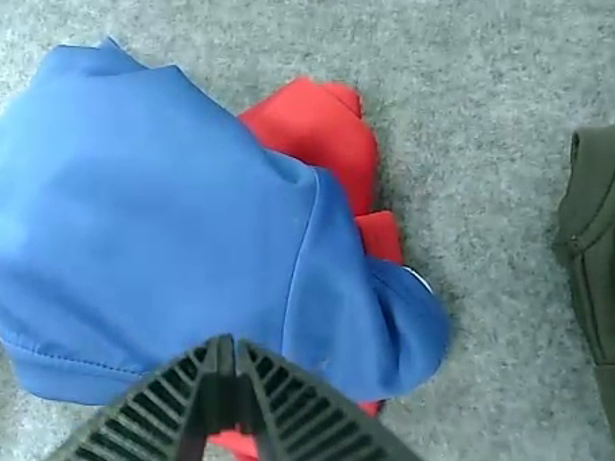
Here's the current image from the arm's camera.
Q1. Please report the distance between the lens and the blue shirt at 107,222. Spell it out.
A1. twenty-six centimetres

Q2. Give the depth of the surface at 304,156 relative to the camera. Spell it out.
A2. thirty centimetres

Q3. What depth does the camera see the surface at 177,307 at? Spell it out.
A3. twenty-five centimetres

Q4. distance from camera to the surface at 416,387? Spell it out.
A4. twenty-seven centimetres

